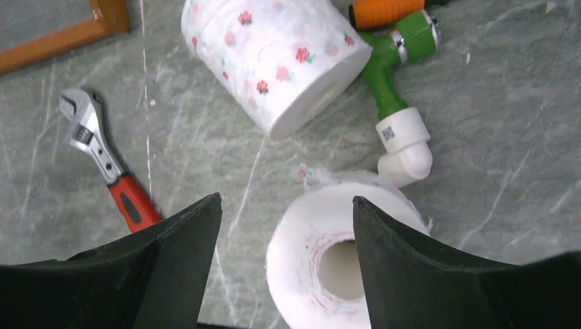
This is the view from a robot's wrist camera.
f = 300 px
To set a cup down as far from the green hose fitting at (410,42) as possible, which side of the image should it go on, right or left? Left.
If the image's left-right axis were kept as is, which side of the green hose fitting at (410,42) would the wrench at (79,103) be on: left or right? Left.
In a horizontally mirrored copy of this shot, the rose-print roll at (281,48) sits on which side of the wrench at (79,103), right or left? Left.
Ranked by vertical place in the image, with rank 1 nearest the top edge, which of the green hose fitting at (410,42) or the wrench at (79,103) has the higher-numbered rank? The wrench.
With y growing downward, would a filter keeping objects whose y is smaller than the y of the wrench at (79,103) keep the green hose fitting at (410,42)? Yes.
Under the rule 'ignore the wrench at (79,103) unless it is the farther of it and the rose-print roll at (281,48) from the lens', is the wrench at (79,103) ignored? No.
